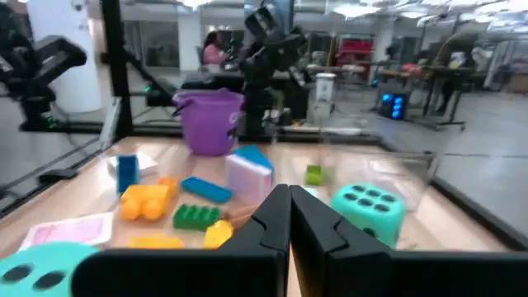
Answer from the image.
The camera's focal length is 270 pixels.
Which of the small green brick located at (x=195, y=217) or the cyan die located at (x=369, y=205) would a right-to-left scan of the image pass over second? the small green brick
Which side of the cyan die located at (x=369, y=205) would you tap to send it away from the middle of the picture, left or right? left
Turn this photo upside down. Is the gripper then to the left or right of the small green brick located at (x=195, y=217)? left
